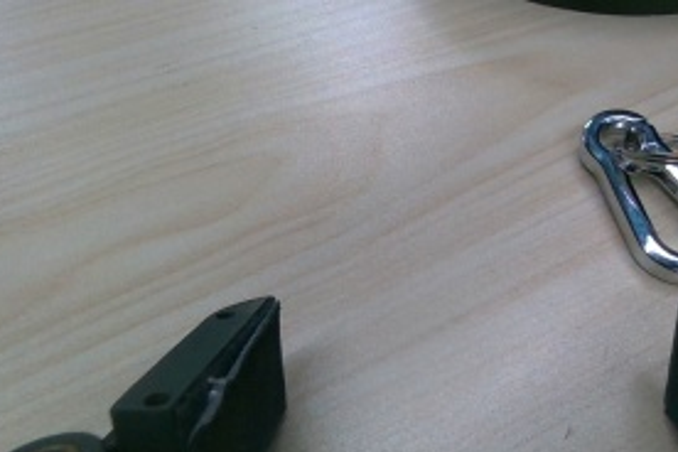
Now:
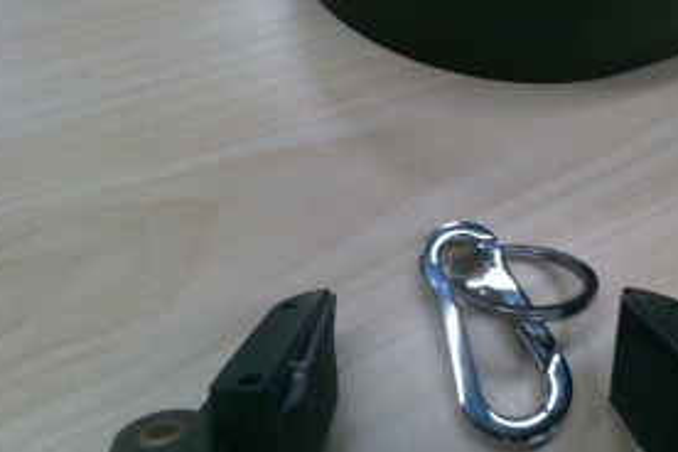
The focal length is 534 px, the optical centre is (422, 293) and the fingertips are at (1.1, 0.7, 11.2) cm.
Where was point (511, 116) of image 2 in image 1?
[630, 40]
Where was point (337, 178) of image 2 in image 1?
[488, 91]
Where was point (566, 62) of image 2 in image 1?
out of view
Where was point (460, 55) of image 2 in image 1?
out of view
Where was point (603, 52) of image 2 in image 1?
out of view
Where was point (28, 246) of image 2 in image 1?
[235, 151]
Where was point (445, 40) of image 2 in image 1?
out of view
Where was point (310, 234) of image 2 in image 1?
[475, 133]
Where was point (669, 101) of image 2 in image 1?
out of view
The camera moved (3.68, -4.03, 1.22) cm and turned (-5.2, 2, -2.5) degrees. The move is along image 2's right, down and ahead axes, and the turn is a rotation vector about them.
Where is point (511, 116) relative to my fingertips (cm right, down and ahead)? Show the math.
Match in image 1: (630, 40)
Lens distortion: small
With the camera's turn undone = (630, 40) rotated by (5.2, -2, 2.5) degrees = (630, -9)
Shift in y = -9 - 116 = -125 px
Pixels from centre = -9 - 293 = -302 px
Depth = (focal length * move down - pixels from centre * move ahead) / shift = (534 * (-4.03) - (-302) * 1.22) / (-125) = (-2152.02 - (-368.44)) / (-125) = -1783.58 / (-125) = 14.3 cm
Right of the camera = (x - centre x) * depth / focal length = (511 - 422) * 14.3 / 534 = 2.4 cm
Down from the camera = (y - centre y) * depth / focal length = (116 - 293) * 14.3 / 534 = -4.7 cm
From the fingertips = (right, down, depth) - fingertips = (2.4, -4.7, 14.3) - (1.1, 0.7, 11.2) = (1.3, -5.4, 3.1) cm
Would the fingertips close on that exact spot? no
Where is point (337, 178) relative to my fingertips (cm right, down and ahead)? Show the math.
Match in image 1: (488, 91)
Lens distortion: small
With the camera's turn undone = (488, 91) rotated by (5.2, -2, 2.5) degrees = (481, 37)
Shift in x = 481 - 337 = 144 px
Pixels from centre = 481 - 422 = 59 px
Depth = (focal length * move right - pixels from centre * move ahead) / shift = (534 * 3.68 - 59 * 1.22) / 144 = (1965.12 - 71.98) / 144 = 1893.14 / 144 = 13.1 cm
Right of the camera = (x - centre x) * depth / focal length = (337 - 422) * 13.1 / 534 = -2.1 cm
Down from the camera = (y - centre y) * depth / focal length = (178 - 293) * 13.1 / 534 = -2.8 cm
From the fingertips = (right, down, depth) - fingertips = (-2.1, -2.8, 13.1) - (1.1, 0.7, 11.2) = (-3.2, -3.5, 1.9) cm
Would the fingertips close on that exact spot? no
